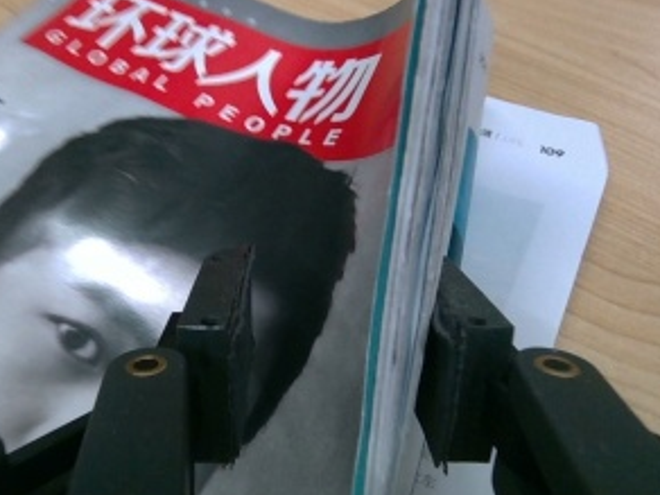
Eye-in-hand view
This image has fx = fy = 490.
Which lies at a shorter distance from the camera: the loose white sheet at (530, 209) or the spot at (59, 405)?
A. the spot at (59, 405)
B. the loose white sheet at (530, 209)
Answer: A
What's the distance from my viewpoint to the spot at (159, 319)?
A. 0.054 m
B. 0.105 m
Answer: B
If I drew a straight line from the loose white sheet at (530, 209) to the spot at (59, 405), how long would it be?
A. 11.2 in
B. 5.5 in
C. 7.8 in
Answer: B
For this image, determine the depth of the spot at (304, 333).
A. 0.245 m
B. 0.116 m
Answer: B
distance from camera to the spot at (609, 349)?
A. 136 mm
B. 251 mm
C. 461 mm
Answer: A
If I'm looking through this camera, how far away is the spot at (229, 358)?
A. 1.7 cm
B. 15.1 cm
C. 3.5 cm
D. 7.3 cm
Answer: D
